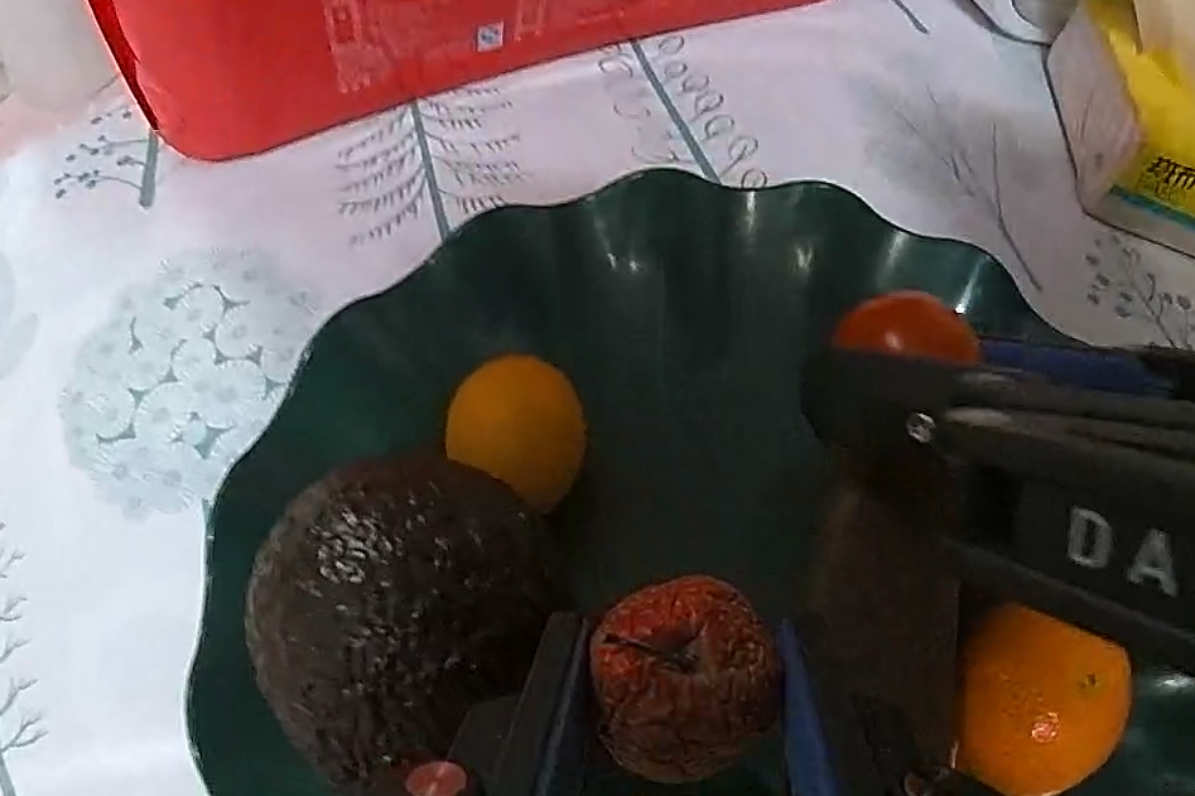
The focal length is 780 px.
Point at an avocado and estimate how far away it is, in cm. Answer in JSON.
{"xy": [401, 598], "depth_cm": 11.4}
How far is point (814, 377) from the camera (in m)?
0.14
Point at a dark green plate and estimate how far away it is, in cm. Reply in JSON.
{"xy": [675, 295], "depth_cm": 19.8}
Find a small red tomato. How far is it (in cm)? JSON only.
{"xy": [906, 324], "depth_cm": 14.9}
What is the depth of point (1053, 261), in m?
0.24
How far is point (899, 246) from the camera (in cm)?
20.3
